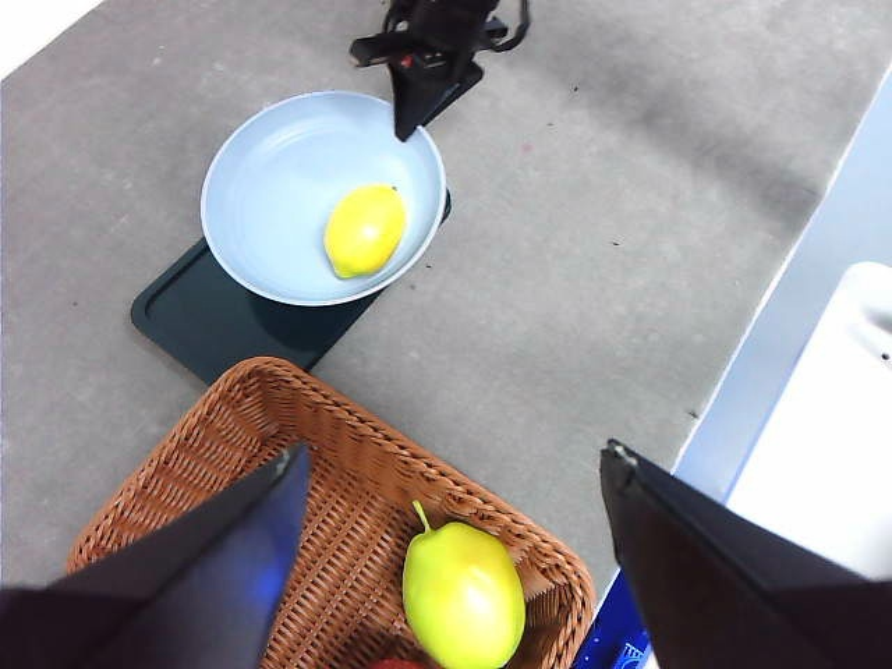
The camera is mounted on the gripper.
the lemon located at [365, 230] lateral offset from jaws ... left by 7.5cm
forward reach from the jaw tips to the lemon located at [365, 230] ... 40.2cm
